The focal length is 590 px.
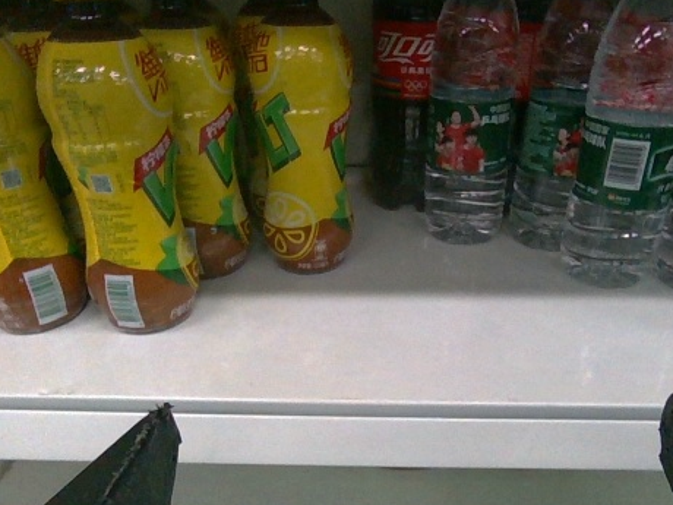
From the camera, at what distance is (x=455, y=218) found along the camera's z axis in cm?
47.9

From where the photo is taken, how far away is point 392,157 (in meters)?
0.530

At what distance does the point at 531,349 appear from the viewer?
1.172 ft

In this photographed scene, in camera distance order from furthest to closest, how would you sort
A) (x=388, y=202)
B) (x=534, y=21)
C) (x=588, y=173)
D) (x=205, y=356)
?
(x=388, y=202), (x=534, y=21), (x=588, y=173), (x=205, y=356)

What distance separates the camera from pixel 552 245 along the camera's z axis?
46.9 centimetres

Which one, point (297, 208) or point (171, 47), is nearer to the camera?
point (171, 47)

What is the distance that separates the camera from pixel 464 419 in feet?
1.026

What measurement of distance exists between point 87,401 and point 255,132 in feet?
0.682

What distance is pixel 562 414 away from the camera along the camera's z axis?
313 mm

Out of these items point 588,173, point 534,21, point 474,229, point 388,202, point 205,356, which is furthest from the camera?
point 388,202

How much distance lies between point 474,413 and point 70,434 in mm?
222

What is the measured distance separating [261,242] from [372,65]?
197 mm

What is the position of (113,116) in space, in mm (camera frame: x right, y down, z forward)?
(-114, -70, 314)

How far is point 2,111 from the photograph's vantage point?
326 millimetres

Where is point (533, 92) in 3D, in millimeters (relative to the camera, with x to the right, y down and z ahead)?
(147, -119, 444)

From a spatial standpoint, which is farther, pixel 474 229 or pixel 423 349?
pixel 474 229

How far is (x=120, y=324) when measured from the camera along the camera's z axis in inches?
14.54

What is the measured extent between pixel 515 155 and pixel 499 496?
0.327 meters

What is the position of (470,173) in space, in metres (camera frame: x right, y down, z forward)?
(0.104, -0.061, 0.458)

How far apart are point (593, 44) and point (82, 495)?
42.5cm

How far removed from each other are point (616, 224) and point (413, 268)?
14.8 centimetres

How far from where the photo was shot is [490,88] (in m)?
0.432

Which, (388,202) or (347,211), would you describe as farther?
(388,202)
